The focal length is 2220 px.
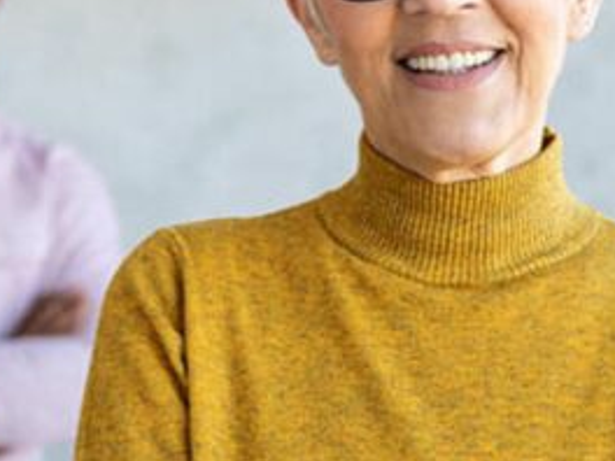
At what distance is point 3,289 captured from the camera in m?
3.63

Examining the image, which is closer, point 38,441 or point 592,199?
point 38,441

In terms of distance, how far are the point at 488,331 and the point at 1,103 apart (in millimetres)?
3722

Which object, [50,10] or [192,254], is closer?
[192,254]

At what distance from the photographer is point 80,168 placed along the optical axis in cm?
381

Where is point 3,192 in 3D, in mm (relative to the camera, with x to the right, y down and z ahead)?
(-512, -65, 3724)

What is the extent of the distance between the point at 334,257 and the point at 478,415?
20cm

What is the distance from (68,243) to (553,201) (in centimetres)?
184

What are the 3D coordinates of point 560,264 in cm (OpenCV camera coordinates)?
(22, 3, 194)

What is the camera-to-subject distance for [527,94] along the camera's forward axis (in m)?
1.90

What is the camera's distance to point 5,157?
12.5 feet

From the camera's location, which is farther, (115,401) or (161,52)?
(161,52)

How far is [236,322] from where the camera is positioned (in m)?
1.93

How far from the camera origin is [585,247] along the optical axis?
196 cm

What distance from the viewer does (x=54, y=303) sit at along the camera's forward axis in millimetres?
3599

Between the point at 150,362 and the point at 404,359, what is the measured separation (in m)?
0.22

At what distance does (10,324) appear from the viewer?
3.63m

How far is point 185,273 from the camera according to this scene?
1.95 meters

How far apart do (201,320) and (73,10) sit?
366 centimetres

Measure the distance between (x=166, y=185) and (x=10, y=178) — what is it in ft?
5.89

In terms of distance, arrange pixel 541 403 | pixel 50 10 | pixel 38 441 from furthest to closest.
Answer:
1. pixel 50 10
2. pixel 38 441
3. pixel 541 403

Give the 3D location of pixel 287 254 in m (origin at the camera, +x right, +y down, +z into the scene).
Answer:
(-0.02, 0.02, 1.98)

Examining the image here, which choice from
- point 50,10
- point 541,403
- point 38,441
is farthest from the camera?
point 50,10
